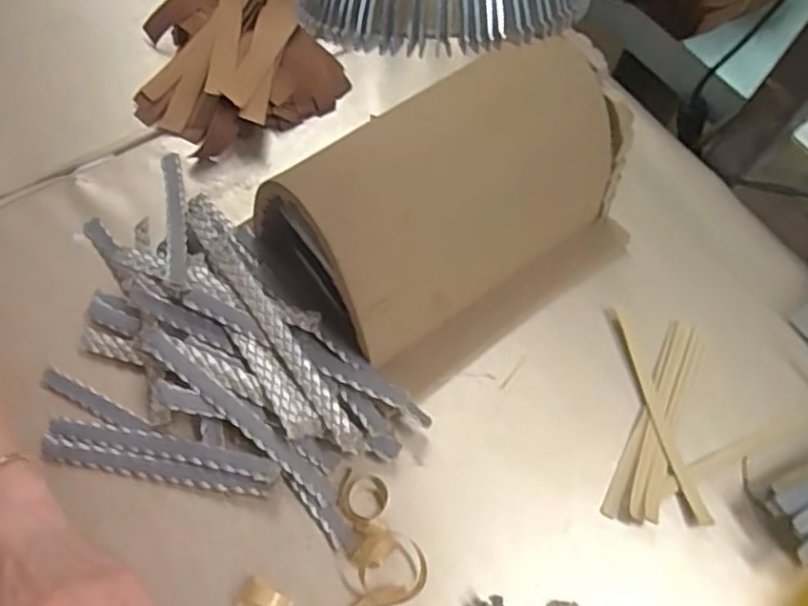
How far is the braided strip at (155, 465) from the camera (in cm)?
39.7
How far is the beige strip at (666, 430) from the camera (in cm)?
41.6
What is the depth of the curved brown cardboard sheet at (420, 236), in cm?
41.8
